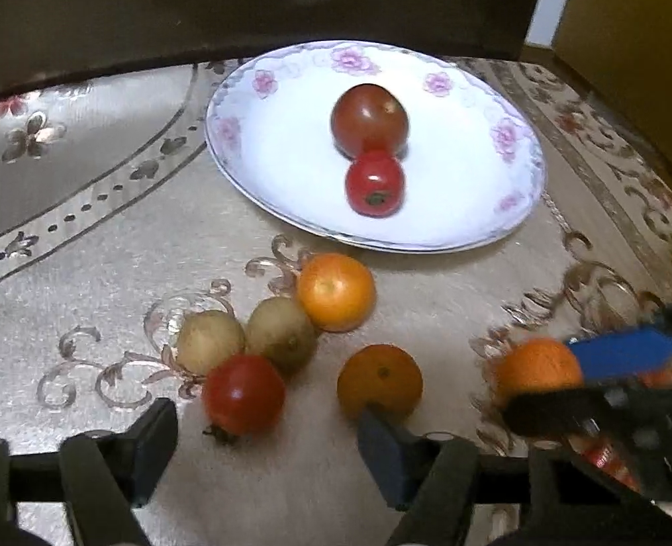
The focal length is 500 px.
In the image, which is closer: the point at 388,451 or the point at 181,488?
the point at 388,451

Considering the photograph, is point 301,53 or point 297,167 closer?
point 297,167

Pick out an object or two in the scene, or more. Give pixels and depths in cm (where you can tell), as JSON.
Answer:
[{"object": "yellow panel", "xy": [661, 2]}, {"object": "red tomato", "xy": [375, 183], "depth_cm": 22.7}, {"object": "white flowered plate", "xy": [235, 153], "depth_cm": 24.1}, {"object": "dark tomato", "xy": [368, 119], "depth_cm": 24.1}]

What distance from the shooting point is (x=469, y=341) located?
21.4cm

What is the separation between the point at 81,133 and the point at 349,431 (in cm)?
23.3

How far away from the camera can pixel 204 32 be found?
0.996 feet

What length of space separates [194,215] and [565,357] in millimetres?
182

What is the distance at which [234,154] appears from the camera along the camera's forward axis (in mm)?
237

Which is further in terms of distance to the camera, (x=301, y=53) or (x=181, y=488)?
(x=301, y=53)

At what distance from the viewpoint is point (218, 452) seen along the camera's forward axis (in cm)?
16.8

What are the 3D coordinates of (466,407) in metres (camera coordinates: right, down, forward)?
(0.055, 0.054, 0.194)

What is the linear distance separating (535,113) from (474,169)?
0.123 m

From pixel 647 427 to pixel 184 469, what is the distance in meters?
0.151

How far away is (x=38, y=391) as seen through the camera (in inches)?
6.59

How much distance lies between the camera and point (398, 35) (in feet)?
1.154

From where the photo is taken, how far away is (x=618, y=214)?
11.31 inches

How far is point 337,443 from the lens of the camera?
17.8cm

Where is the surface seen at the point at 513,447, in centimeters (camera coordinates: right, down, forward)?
(7.5, 7.0, 18.5)
